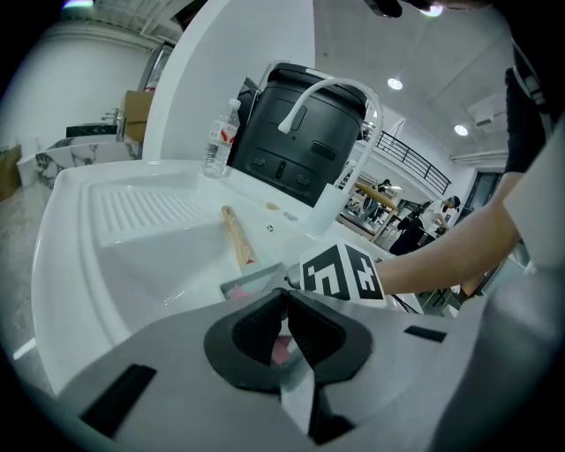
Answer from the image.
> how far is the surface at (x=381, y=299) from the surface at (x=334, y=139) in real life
I get 637 mm.
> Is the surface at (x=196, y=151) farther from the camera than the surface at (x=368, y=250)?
yes
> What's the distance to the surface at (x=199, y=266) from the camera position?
The camera is 245 mm from the surface at (x=199, y=266).
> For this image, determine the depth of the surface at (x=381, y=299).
The surface at (x=381, y=299) sits about 100 mm away.
